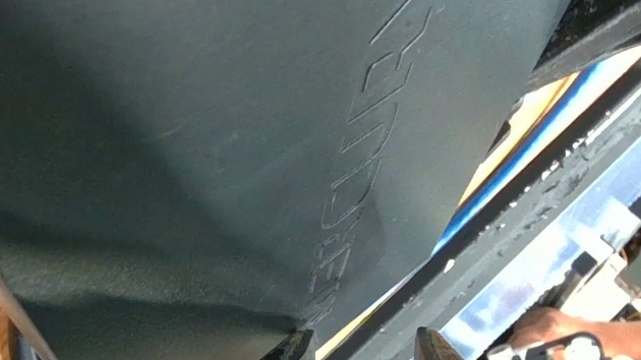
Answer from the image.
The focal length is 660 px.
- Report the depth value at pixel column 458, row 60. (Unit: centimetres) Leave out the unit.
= 11.0
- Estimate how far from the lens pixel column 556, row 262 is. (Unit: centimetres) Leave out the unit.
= 67.7
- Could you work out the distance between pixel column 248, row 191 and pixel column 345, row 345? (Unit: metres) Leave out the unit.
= 0.237
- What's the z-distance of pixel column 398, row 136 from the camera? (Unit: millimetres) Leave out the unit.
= 117
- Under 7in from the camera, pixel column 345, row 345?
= no
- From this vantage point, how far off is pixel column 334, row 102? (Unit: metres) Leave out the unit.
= 0.095
